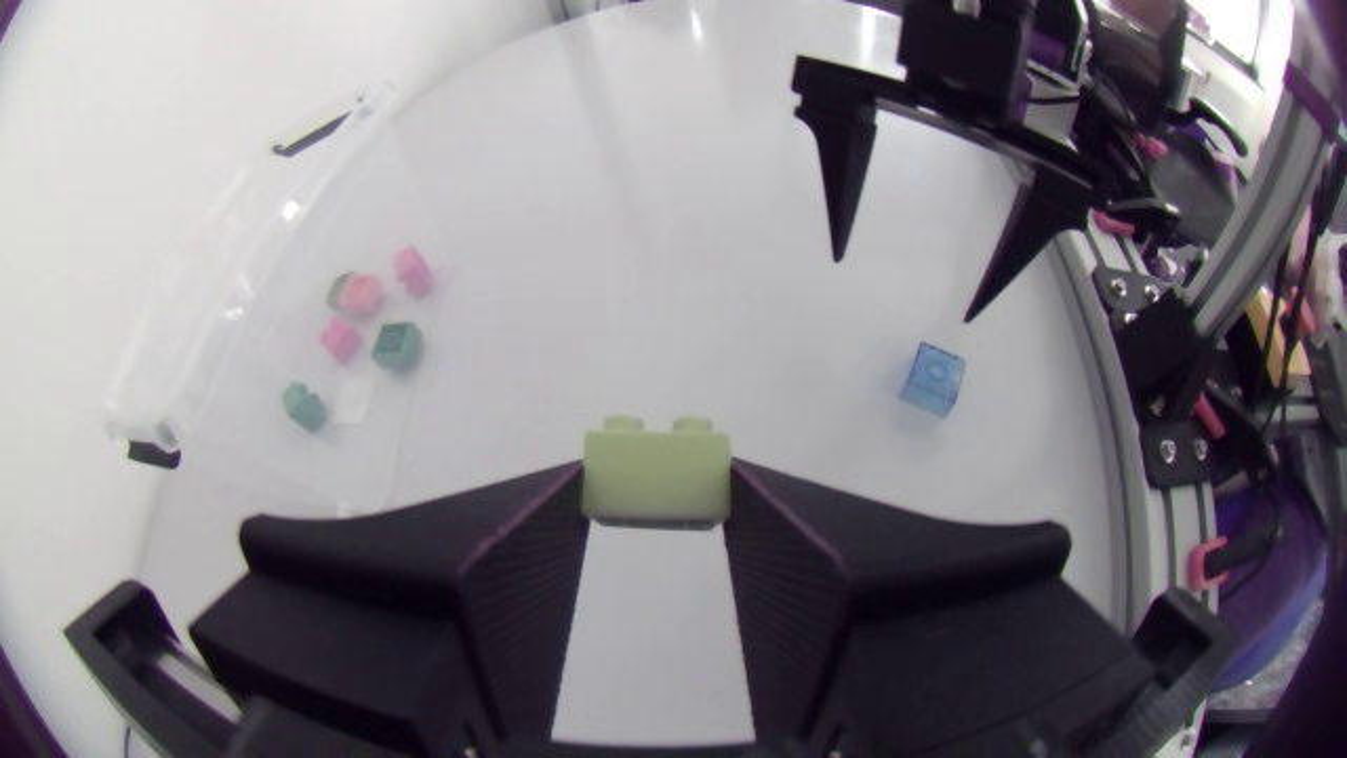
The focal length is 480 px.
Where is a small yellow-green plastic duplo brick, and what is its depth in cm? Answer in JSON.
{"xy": [657, 472], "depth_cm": 9.9}
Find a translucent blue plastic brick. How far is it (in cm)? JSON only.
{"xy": [937, 367], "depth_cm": 23.8}
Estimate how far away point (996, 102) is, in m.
0.135
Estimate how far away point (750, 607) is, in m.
0.078
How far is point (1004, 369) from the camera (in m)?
0.246
